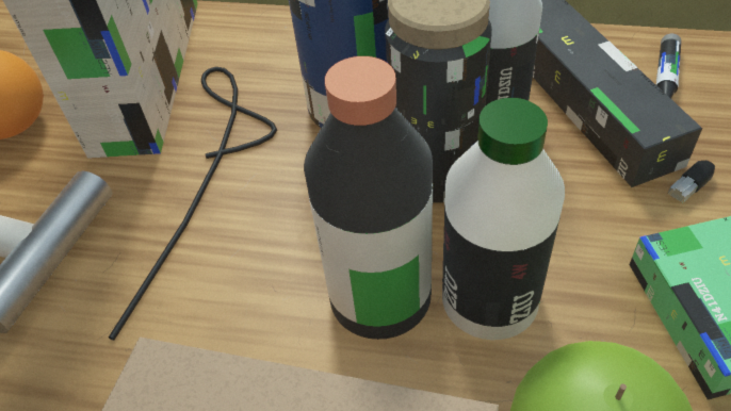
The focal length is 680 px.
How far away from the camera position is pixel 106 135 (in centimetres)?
49.2

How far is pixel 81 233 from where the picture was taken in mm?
452

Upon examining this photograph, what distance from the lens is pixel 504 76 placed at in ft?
1.472

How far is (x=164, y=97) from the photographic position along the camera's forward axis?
0.522 metres

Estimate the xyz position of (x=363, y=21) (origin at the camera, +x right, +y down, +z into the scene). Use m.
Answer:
(-0.001, -0.114, 0.423)

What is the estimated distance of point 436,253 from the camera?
0.432 metres

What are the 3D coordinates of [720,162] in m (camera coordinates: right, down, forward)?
(0.248, -0.030, 0.465)

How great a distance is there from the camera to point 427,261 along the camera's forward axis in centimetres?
36.7

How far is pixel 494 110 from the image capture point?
0.996ft

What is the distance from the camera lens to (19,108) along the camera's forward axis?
1.640ft

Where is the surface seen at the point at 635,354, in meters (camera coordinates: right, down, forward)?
(0.122, 0.067, 0.305)

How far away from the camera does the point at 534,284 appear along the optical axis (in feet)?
1.169
